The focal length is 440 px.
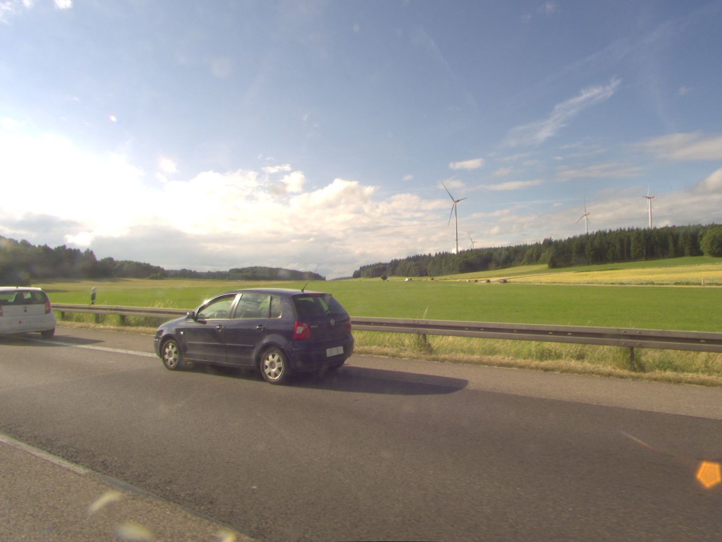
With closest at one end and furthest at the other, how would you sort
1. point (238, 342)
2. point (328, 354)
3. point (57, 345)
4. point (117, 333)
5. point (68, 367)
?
point (328, 354), point (238, 342), point (68, 367), point (57, 345), point (117, 333)

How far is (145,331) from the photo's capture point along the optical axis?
14.5 m

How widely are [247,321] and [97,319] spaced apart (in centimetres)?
1306

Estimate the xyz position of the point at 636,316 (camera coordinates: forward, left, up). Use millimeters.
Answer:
(34975, -22578, -3620)

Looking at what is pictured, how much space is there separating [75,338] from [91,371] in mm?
6020

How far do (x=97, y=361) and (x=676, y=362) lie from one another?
42.5 ft

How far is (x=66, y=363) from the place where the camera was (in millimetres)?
8899

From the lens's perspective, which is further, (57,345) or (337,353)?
(57,345)

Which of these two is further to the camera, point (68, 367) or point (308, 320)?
point (68, 367)

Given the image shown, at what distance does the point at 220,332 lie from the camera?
24.5 ft

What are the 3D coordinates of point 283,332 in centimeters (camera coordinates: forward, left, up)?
(673, 116, -89)

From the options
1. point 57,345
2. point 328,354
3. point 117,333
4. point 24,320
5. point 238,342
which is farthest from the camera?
point 117,333

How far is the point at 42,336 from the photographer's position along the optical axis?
13755mm

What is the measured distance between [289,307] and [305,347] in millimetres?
673

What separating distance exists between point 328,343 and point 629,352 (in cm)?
516

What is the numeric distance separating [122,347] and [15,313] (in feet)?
12.8

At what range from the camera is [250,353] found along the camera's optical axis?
7147 mm

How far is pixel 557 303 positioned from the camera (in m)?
55.0

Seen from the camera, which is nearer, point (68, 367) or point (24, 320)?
point (68, 367)

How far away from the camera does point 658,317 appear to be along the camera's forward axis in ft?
111

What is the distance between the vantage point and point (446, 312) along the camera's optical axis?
1751 inches

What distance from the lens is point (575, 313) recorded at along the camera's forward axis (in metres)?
39.4

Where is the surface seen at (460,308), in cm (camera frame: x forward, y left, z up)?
(5010, -1135, -416)
